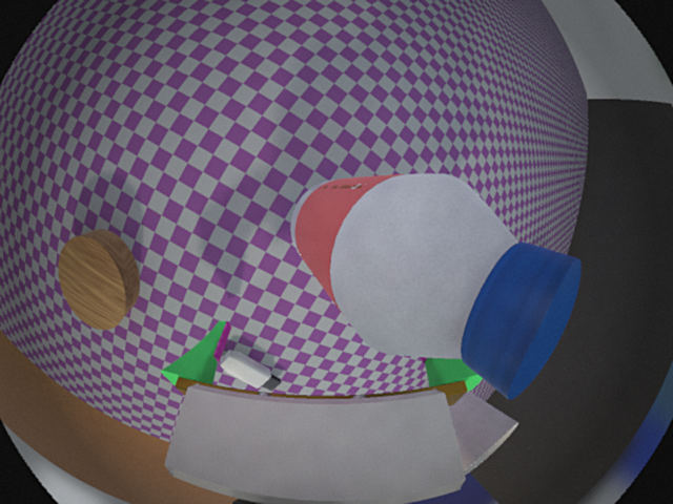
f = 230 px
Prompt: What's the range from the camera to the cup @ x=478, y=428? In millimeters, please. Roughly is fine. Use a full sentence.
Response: From the lens, the cup @ x=478, y=428 is about 145 millimeters away.

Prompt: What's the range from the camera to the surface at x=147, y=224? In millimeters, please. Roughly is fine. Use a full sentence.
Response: From the lens, the surface at x=147, y=224 is about 101 millimeters away.

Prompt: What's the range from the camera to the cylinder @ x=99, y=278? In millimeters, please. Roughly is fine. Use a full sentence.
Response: From the lens, the cylinder @ x=99, y=278 is about 78 millimeters away.

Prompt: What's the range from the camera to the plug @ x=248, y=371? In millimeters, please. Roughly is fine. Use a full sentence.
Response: From the lens, the plug @ x=248, y=371 is about 134 millimeters away.

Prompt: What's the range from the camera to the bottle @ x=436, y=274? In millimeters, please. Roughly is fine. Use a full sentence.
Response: From the lens, the bottle @ x=436, y=274 is about 41 millimeters away.

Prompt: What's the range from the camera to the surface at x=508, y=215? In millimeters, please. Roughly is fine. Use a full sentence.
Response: From the lens, the surface at x=508, y=215 is about 201 millimeters away.

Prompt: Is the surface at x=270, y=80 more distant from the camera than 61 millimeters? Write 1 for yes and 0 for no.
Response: 1

